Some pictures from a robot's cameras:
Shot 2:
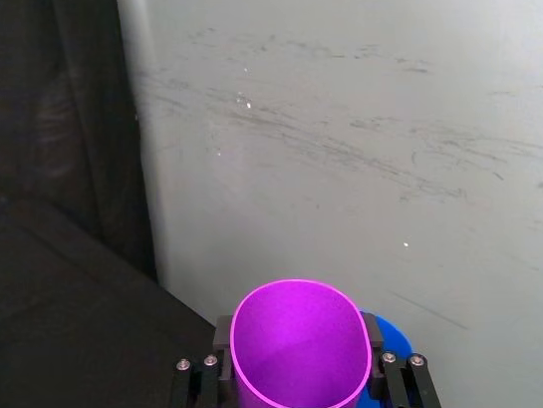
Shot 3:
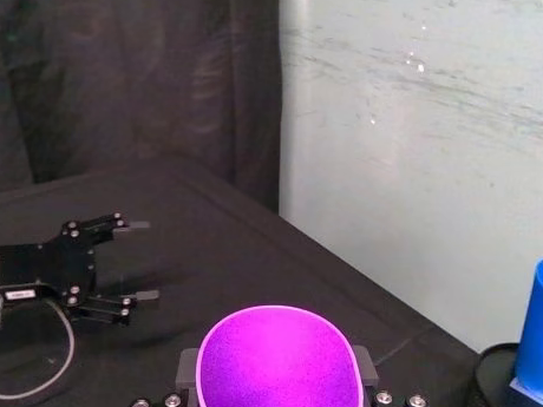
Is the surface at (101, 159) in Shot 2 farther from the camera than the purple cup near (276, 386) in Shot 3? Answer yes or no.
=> yes
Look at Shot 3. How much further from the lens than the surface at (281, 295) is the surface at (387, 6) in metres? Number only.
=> 0.24
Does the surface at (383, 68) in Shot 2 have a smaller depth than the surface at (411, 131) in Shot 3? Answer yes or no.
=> yes
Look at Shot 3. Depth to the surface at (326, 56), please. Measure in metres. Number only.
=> 0.93
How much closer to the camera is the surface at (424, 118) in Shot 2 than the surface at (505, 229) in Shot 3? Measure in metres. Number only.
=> 0.22
